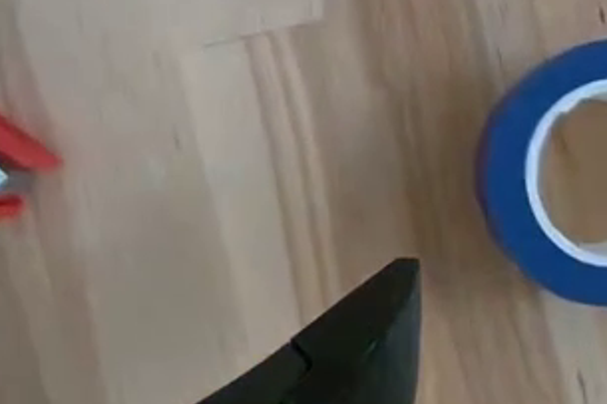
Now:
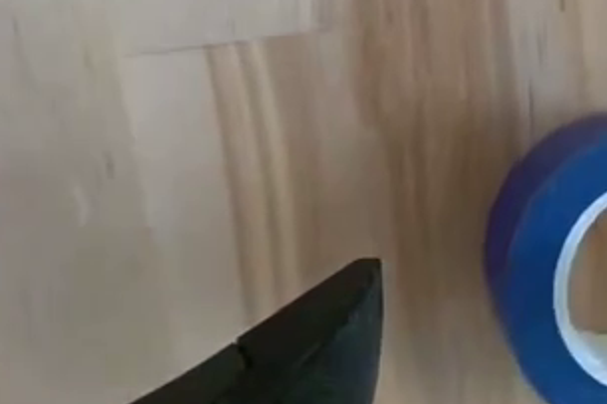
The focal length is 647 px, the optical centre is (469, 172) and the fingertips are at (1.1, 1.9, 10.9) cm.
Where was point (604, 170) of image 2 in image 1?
[554, 87]
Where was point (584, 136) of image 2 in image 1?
[538, 70]
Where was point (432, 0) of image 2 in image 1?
out of view
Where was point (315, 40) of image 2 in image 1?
[326, 26]
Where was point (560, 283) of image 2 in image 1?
[531, 179]
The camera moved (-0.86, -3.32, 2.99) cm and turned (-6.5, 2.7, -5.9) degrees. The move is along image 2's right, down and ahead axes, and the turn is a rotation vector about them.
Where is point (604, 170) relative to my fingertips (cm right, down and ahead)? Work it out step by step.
In image 1: (554, 87)
Lens distortion: small
Corrected for the turn = (554, 87) rotated by (6.5, -2.7, 5.9) degrees = (537, 20)
Disparity in y = 20 − 170 = -150 px
Pixels from centre = 20 − 172 = -152 px
Depth = (focal length × move down − pixels from centre × move ahead) ÷ disparity = (647 × (-3.32) − (-152) × 2.99) ÷ (-150) = (-2148.04 − (-454.48)) ÷ (-150) = -1693.56 ÷ (-150) = 11.3 cm
Right of the camera = (x − centre x) × depth ÷ focal length = (604 − 469) × 11.3 ÷ 647 = 2.4 cm
Down from the camera = (y − centre y) × depth ÷ focal length = (170 − 172) × 11.3 ÷ 647 = 0.0 cm
From the fingertips = (right, down, depth) − fingertips = (2.4, 0.0, 11.3) − (1.1, 1.9, 10.9) = (1.3, -1.9, 0.4) cm
Between the fingers? maybe
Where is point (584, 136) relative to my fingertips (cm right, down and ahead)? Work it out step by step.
In image 1: (538, 70)
Lens distortion: small
Corrected for the turn = (538, 70) rotated by (6.5, -2.7, 5.9) degrees = (523, 0)
Disparity in y = 0 − 136 = -136 px
Pixels from centre = 0 − 172 = -172 px
Depth = (focal length × move down − pixels from centre × move ahead) ÷ disparity = (647 × (-3.32) − (-172) × 2.99) ÷ (-136) = (-2148.04 − (-514.28)) ÷ (-136) = -1633.76 ÷ (-136) = 12.0 cm
Right of the camera = (x − centre x) × depth ÷ focal length = (584 − 469) × 12.0 ÷ 647 = 2.1 cm
Down from the camera = (y − centre y) × depth ÷ focal length = (136 − 172) × 12.0 ÷ 647 = -0.7 cm
From the fingertips = (right, down, depth) − fingertips = (2.1, -0.7, 12.0) − (1.1, 1.9, 10.9) = (1.0, -2.6, 1.1) cm
Between the fingers? no
